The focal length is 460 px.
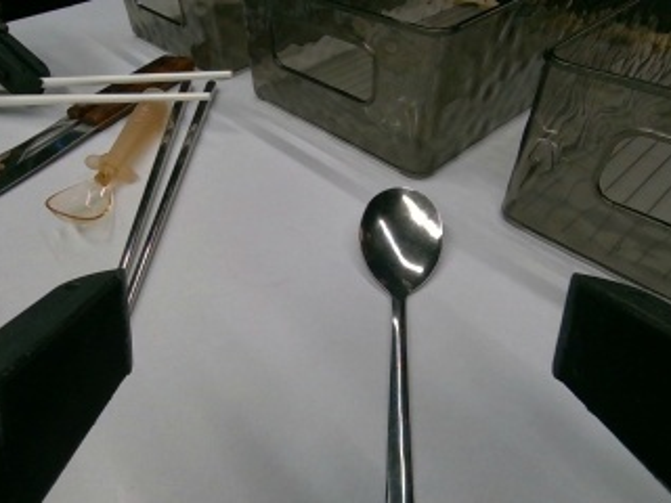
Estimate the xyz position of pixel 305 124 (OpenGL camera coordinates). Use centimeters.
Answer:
(-2.0, 8.0, -28.8)

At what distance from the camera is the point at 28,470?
2.24 inches

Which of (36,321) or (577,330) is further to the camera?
(577,330)

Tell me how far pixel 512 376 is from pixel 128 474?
0.13 m

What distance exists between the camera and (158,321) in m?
0.18

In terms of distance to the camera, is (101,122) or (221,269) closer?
(221,269)

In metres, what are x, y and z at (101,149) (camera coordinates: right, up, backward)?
(-0.148, 0.064, -0.275)

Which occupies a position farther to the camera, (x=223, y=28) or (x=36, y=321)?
(x=223, y=28)

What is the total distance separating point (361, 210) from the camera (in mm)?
229

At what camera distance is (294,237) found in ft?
0.71

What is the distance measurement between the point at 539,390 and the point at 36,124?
0.34 metres

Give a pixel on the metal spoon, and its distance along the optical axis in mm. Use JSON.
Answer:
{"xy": [397, 246], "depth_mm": 200}

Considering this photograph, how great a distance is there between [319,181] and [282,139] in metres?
0.05

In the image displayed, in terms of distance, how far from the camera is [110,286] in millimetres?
77

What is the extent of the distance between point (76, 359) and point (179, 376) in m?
0.10

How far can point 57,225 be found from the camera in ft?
0.74

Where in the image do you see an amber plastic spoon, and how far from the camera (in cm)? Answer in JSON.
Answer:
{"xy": [110, 170], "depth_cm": 24.4}

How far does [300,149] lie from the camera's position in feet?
0.88

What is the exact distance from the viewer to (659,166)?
0.25 m
